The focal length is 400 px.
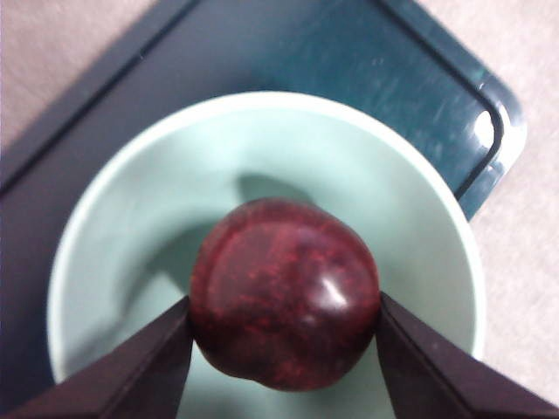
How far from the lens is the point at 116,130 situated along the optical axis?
16.4 cm

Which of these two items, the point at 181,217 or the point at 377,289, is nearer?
the point at 377,289

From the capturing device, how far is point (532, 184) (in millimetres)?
192

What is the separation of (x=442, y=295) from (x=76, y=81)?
0.530ft

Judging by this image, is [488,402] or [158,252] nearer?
[488,402]

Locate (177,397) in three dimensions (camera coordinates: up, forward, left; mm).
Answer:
(-49, 104, 28)

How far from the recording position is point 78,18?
16.8 centimetres

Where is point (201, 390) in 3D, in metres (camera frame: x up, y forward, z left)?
(-0.072, 0.158, 0.034)

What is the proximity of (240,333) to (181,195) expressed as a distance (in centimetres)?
6.3

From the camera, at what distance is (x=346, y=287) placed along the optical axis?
4.11 inches

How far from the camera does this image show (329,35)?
0.181 meters

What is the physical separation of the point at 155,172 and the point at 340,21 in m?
0.114

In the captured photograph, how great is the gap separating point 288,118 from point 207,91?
6.1cm

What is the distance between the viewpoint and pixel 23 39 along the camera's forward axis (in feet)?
0.540

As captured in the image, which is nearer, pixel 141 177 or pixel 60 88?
pixel 141 177

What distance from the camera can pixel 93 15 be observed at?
0.556 ft

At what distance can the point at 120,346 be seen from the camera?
91mm

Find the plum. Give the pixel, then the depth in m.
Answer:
[284, 292], 0.102 m
